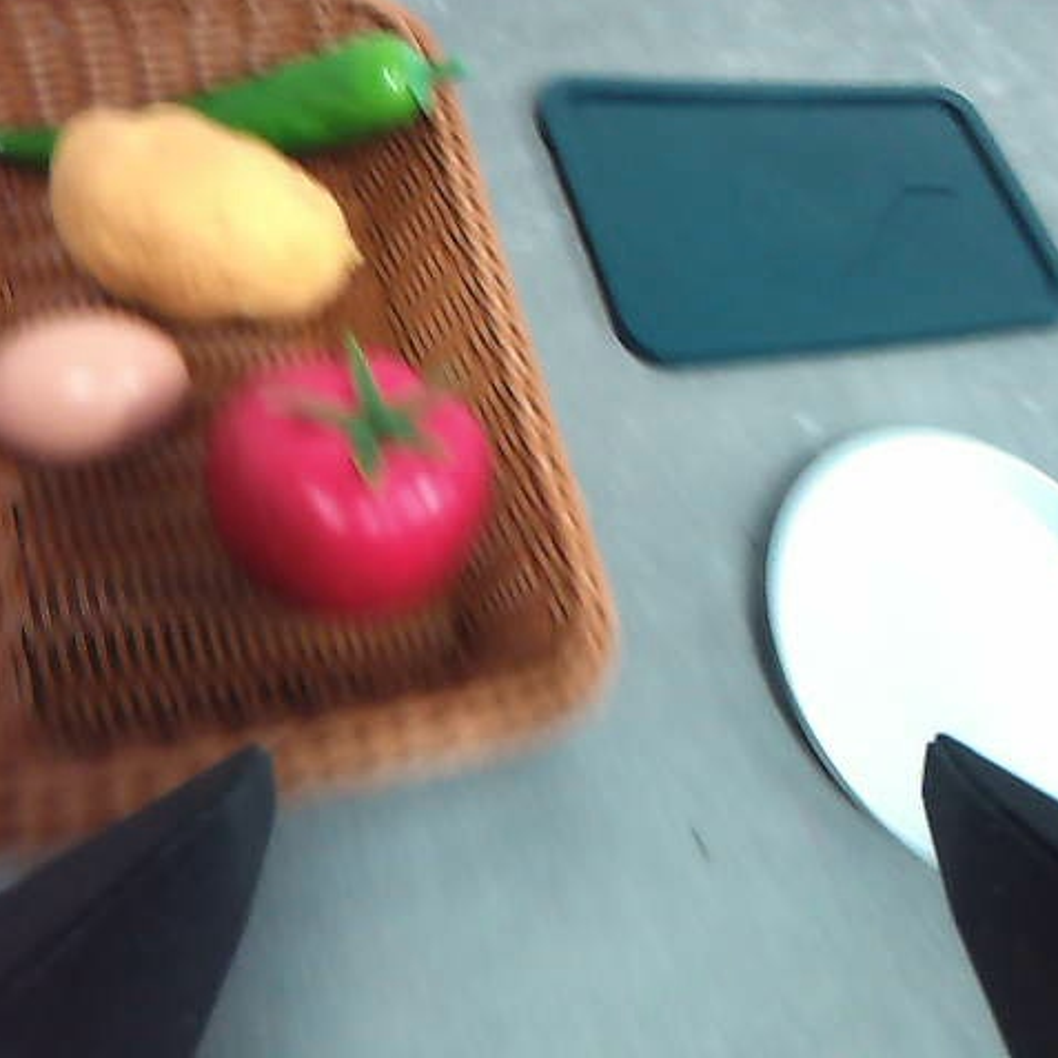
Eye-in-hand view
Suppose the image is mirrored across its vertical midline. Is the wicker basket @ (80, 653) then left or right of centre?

Right

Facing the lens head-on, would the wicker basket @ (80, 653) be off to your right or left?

Right

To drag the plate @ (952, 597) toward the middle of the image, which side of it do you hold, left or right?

Left

